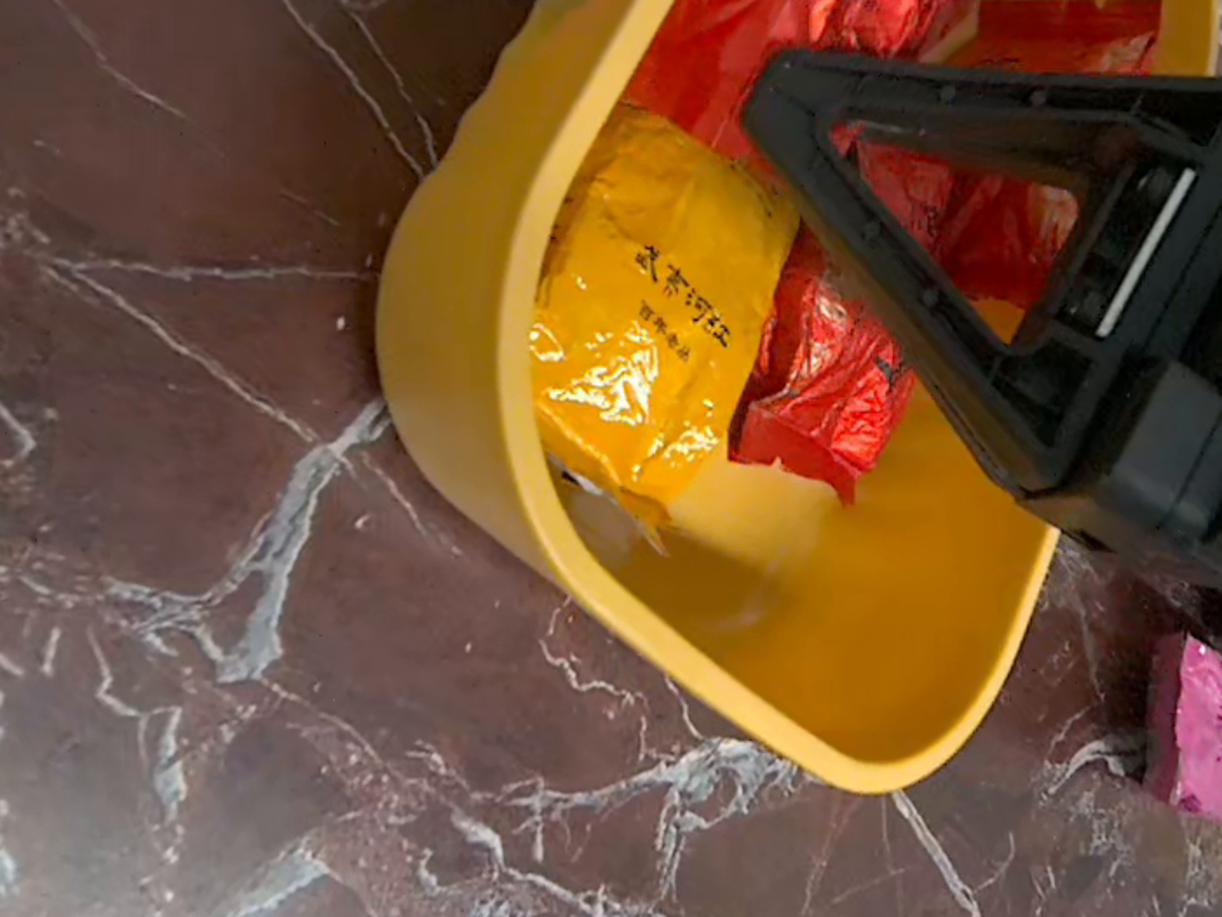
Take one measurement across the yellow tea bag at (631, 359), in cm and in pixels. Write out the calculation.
True span: about 6.4 cm
Edges: (589, 479), (707, 147)
Span in pixels = sqrt((707 - 589)^2 + (479 - 147)^2) = 352 px
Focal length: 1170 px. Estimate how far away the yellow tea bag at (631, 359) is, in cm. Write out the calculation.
Depth = focal length * true span / span in pixels = 1170 * 6.4 / 352 = 21.3 cm
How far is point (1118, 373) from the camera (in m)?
0.171
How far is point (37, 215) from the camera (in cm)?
18.4
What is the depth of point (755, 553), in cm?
29.5
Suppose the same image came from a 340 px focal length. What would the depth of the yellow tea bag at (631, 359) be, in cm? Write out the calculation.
Depth = focal length * true span / span in pixels = 340 * 6.4 / 352 = 6.2 cm
